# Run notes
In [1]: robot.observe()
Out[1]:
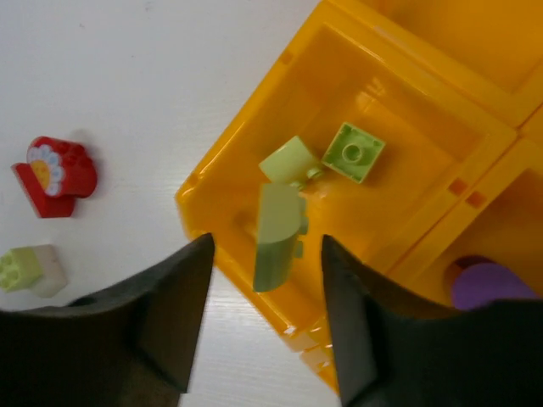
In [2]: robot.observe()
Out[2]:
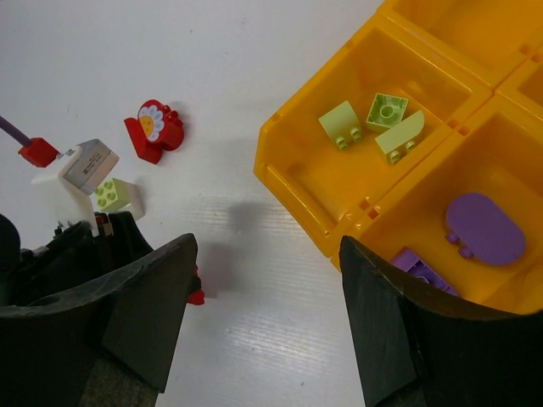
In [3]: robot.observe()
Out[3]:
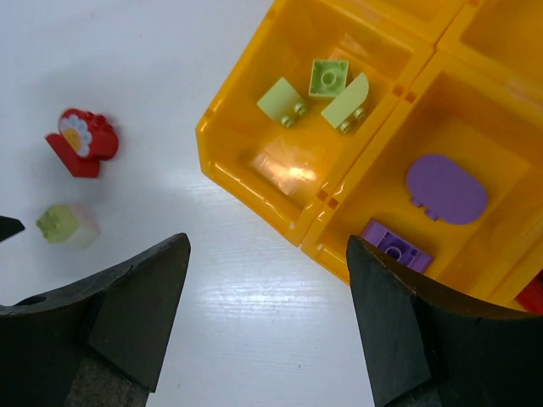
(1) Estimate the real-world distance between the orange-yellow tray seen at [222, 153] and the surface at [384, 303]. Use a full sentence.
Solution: The actual distance between the orange-yellow tray seen at [222, 153] and the surface at [384, 303] is close to 0.240 meters.
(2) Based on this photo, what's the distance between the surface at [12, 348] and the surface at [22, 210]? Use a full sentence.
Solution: As the crow flies, the surface at [12, 348] to the surface at [22, 210] is 0.479 meters.
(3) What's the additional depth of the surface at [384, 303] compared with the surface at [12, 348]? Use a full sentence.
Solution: From the viewpoint, the surface at [384, 303] is farther than the surface at [12, 348] by approximately 0.043 meters.
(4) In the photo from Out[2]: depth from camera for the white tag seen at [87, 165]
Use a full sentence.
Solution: As far as I can tell, the white tag seen at [87, 165] is 0.244 meters from the camera.
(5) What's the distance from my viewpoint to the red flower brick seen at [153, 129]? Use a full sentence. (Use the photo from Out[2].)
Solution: From the lens, the red flower brick seen at [153, 129] is about 0.407 meters away.
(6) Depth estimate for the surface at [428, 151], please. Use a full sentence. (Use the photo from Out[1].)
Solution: The surface at [428, 151] sits 0.225 meters from the camera.
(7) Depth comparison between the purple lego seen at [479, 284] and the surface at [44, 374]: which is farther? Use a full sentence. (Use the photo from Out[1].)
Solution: Between the purple lego seen at [479, 284] and the surface at [44, 374], the object deeper in the scene is the purple lego seen at [479, 284].
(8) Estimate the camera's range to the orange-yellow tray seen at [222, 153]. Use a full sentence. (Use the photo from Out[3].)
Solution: The range from the camera to the orange-yellow tray seen at [222, 153] is 0.309 meters.
